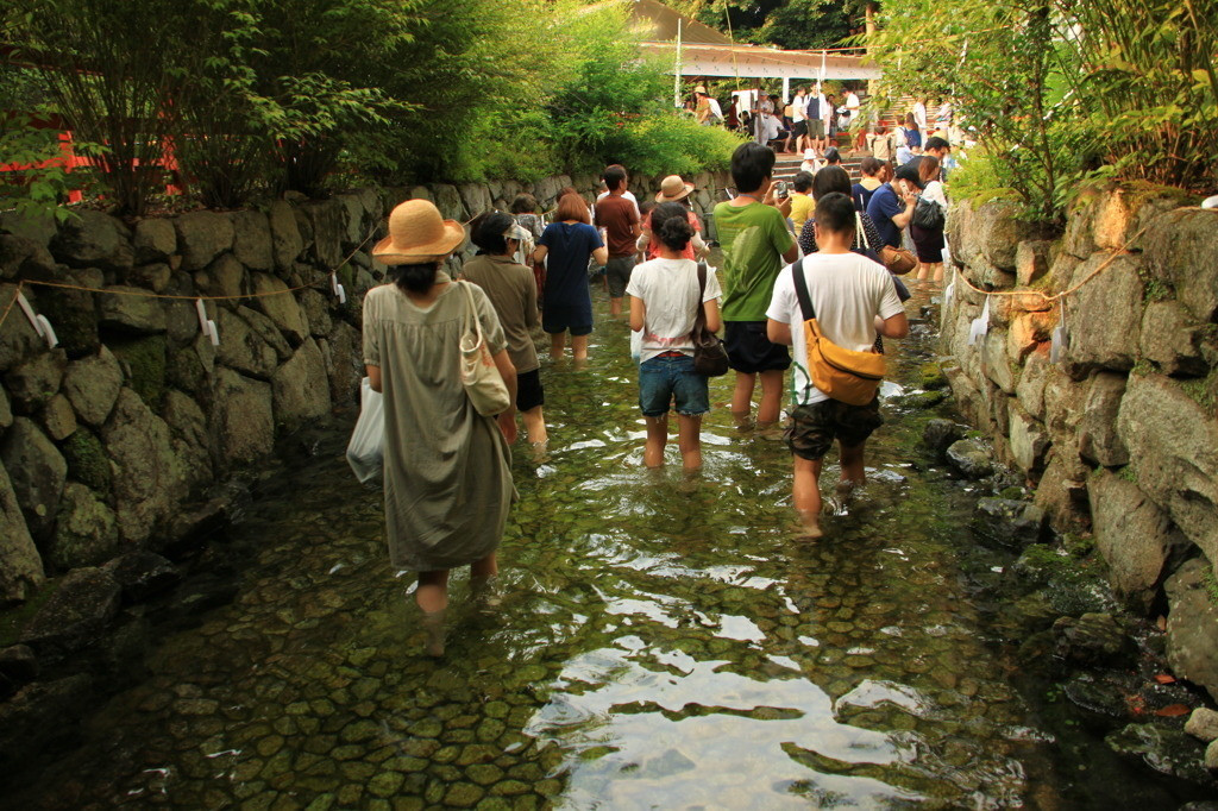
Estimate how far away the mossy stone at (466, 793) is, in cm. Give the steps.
Endpoints: (445, 795), (483, 795)
True span: about 14.1 cm
Span in pixels = 483 - 445 = 38 px
Focal length: about 950 px
Depth = focal length * true span / span in pixels = 950 * 14.1 / 38 = 352.5 cm
